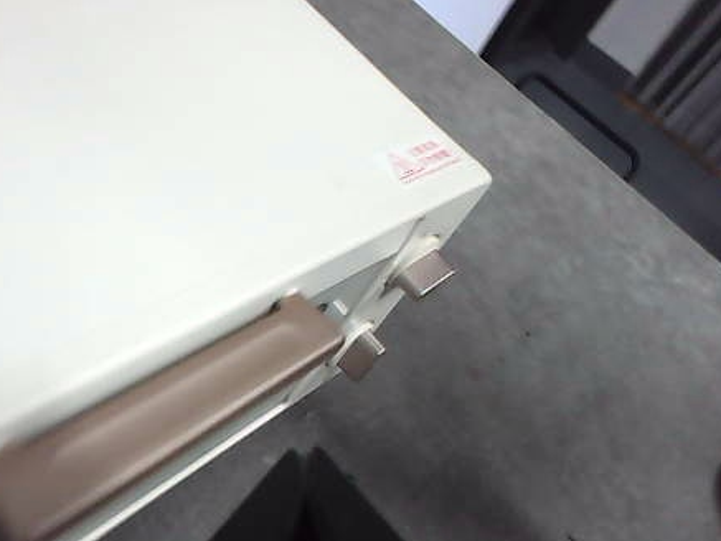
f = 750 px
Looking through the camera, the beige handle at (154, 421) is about 22 centimetres away.
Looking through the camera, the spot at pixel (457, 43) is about 104 centimetres away.
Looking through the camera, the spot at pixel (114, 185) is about 26 centimetres away.
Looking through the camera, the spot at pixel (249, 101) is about 33 centimetres away.
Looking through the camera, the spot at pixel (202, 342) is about 24 centimetres away.
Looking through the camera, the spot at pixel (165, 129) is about 29 centimetres away.
